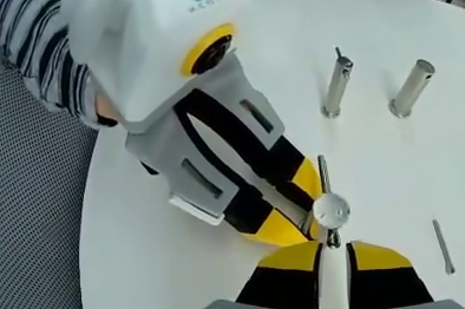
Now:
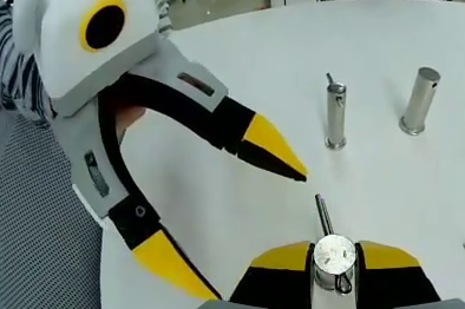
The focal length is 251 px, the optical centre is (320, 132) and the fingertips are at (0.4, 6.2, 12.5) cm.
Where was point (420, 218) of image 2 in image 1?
[398, 191]
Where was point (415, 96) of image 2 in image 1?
[409, 83]
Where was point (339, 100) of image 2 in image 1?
[345, 73]
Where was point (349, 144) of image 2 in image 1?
[341, 115]
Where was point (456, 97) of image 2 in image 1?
[445, 92]
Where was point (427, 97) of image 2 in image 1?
[420, 86]
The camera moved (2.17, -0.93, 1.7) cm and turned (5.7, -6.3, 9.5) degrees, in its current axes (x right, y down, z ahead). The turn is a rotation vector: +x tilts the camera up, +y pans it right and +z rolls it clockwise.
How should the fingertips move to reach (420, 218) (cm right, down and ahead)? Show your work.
In image 1: (398, 191)
Lens distortion: too large to triangulate
Depth ~ 17.3 cm
Right of the camera ~ 7.6 cm
Down from the camera ~ 6.6 cm
From the fingertips = (right, down, depth) - fingertips = (7.6, 6.6, 17.3) - (0.4, 6.2, 12.5) = (7.2, 0.4, 4.8) cm
Between the fingers? no
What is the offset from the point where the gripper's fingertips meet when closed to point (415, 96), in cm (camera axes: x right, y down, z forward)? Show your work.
In image 1: (409, 83)
Lens distortion: small
With the camera's turn undone = (409, 83) rotated by (-5.7, 6.3, -9.5) degrees = (432, 90)
Shift in x = 432 - 415 = 17 px
Pixels from centre = 432 - 320 = 112 px
Depth = (focal length * move right - pixels from centre * move ahead) / shift = (251 * 2.17 - 112 * 1.7) / 17 = (544.67 - 190.4) / 17 = 354.27 / 17 = 20.8 cm
Right of the camera ~ 8.4 cm
Down from the camera ~ -3.2 cm
From the fingertips = (right, down, depth) - fingertips = (8.4, -3.2, 20.8) - (0.4, 6.2, 12.5) = (8.0, -9.4, 8.3) cm
Between the fingers? no
